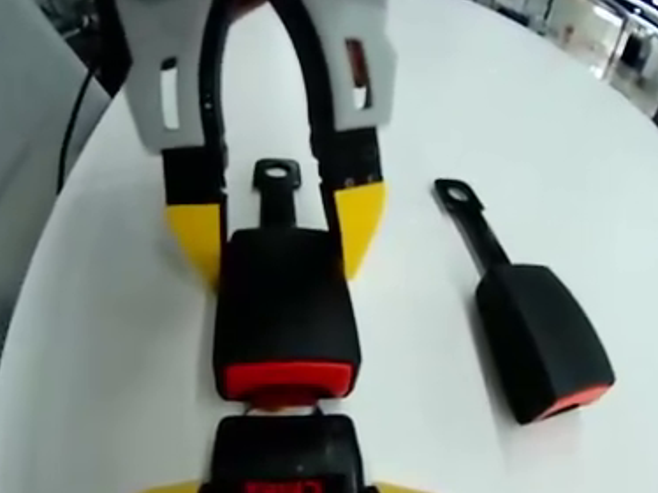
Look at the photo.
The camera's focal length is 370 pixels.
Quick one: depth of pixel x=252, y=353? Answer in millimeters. approximately 113 mm
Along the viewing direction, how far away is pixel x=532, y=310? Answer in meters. approximately 0.146 m
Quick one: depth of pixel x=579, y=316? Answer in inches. approximately 5.7 in
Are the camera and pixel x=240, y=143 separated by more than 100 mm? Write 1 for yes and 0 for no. 1
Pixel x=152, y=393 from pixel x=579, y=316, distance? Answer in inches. approximately 7.6 in
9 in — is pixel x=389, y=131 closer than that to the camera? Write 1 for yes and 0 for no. 0
